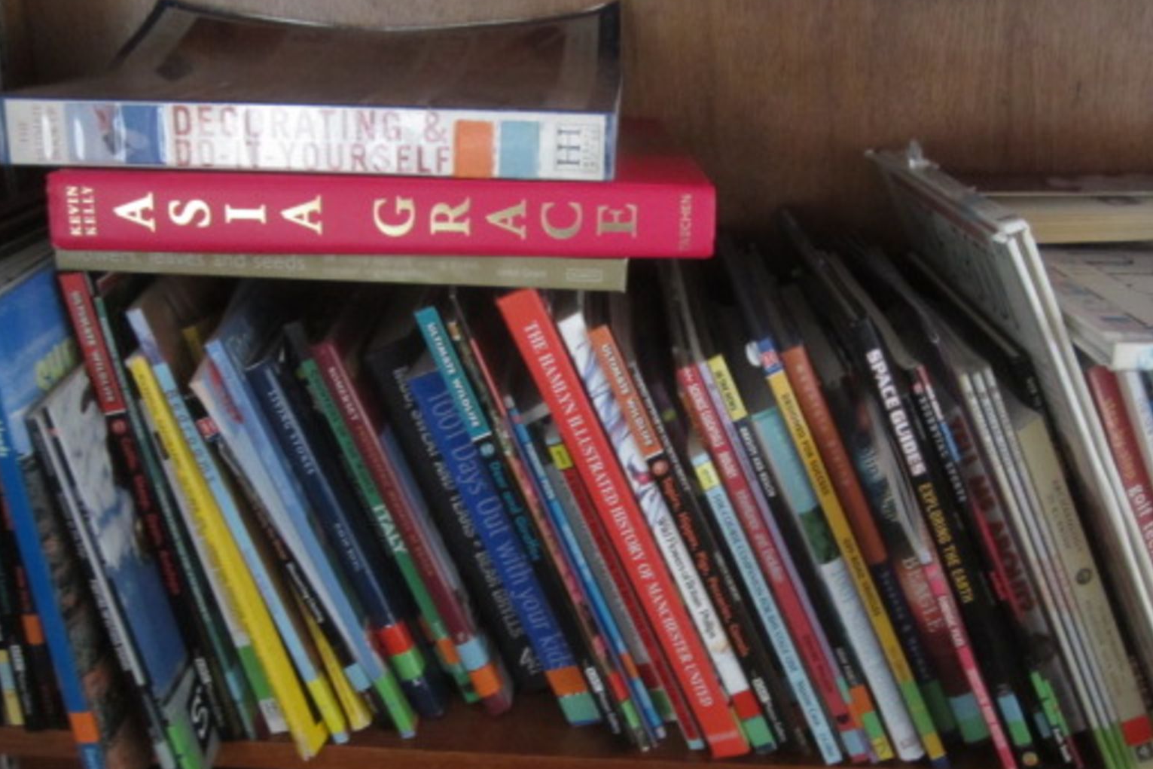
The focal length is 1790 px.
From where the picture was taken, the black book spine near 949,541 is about 92.5 cm away.
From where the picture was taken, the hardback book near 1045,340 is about 87.3 cm away.
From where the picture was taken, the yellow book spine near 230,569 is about 95.5 cm away.
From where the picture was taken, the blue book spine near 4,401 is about 87.8 cm away.
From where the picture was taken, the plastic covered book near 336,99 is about 88.5 cm away.
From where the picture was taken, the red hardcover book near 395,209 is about 87.3 cm away.
